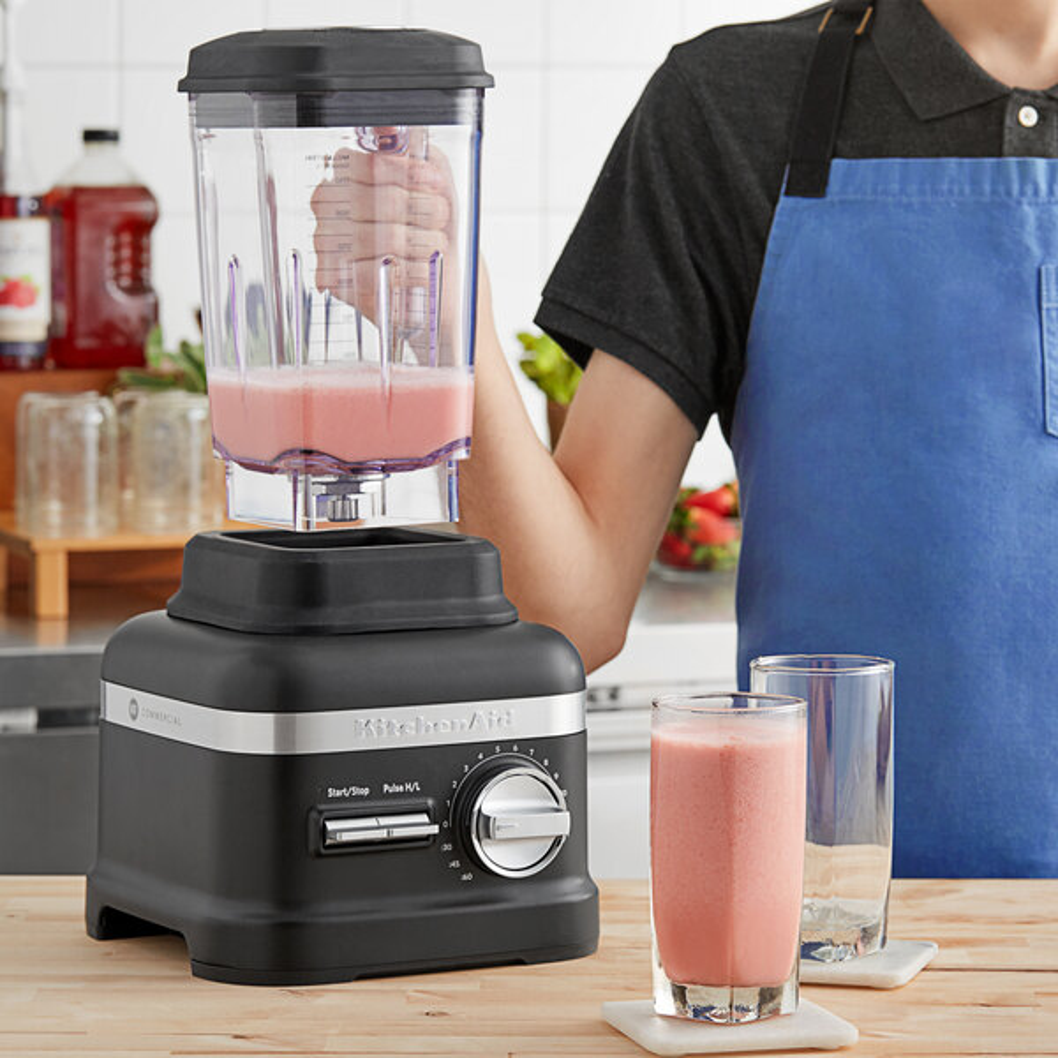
<question>Compute the norm of the vector from the shirt sleeve near <660, 258> to the empty drinking glass near <841, 796>.</question>
<answer>1.8 ft.</answer>
<question>checking depth order, the shirt sleeve or the clear blender container nearer the camera?</question>
<answer>The clear blender container.</answer>
<question>Not the pixel distance, the real one: how far is the clear blender container near <339, 268> from the glass of pink smoothie near <725, 856>?</question>
<answer>1.2 ft.</answer>
<question>Tell me the distance between the blender near <362, 628> and the blender jar lid near <334, 62>.</question>
<answer>0.9 ft.</answer>
<question>Between the spot at pixel <267, 505> and the spot at pixel <857, 736>, how far is it?</question>
<answer>1.0 ft.</answer>
<question>depth from camera for the blender jar lid</question>
<answer>4.6 ft.</answer>
<question>Estimate, in the real 3D scene, the distance from the spot at pixel <1046, 365> to the spot at pixel <312, 309>.</question>
<answer>1.8 ft.</answer>
<question>Estimate depth: the spot at pixel <267, 505>.</question>
<answer>4.8 ft.</answer>
